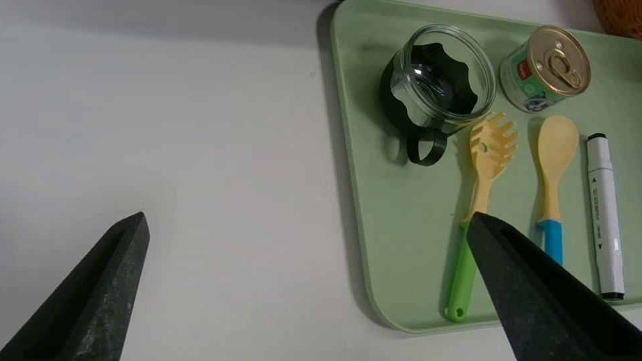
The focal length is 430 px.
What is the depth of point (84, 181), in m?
0.26
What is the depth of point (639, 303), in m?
0.37
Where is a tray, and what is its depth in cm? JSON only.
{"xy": [410, 197], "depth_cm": 32.6}
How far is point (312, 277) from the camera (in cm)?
29.1
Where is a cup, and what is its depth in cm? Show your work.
Position in the image: (436, 84)
Endpoints: (394, 127), (479, 45)
Span in pixels = √((479 - 394)² + (127 - 45)²) = 118 px
Actual span ≈ 8.7 cm
Distance = focal length × actual span / span in pixels = 430 × 8.7 / 118 = 31.7 cm
